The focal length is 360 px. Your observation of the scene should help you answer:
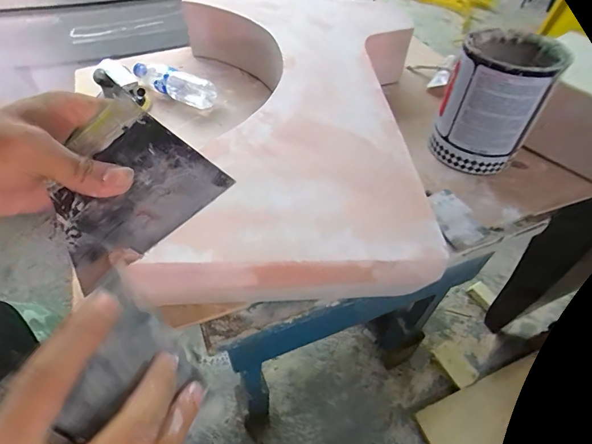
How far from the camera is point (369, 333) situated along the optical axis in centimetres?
125.5

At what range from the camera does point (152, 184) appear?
0.24 m

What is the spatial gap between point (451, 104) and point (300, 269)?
18.59 inches

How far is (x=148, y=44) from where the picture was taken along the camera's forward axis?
4.560 feet

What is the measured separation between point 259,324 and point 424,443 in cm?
87.4

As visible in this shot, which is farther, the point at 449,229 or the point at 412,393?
the point at 412,393

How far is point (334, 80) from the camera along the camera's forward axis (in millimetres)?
648

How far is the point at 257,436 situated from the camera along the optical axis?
1046 mm

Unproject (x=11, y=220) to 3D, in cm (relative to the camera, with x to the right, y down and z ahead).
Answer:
(-113.5, -0.8, 142.6)

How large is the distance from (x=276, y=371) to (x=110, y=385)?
1.05 m

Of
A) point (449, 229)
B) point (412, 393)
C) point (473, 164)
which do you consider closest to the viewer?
point (449, 229)

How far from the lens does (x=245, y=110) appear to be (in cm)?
80.6

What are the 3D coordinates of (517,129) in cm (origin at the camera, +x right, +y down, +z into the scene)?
(37.7, -15.8, 60.9)

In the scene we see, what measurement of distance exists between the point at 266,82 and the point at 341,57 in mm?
224

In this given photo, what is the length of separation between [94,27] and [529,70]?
4.840 feet

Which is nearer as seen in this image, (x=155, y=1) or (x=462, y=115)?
(x=462, y=115)

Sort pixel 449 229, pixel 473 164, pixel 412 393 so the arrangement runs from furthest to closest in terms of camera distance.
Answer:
pixel 412 393 > pixel 473 164 > pixel 449 229

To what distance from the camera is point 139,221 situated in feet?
0.77

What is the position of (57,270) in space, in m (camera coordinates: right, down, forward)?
(-0.930, 0.188, 1.397)

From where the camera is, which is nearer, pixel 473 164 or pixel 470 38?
pixel 470 38

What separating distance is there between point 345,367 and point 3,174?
1.14m

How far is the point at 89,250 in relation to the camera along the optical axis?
0.23 metres

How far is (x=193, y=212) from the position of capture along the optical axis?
238 mm
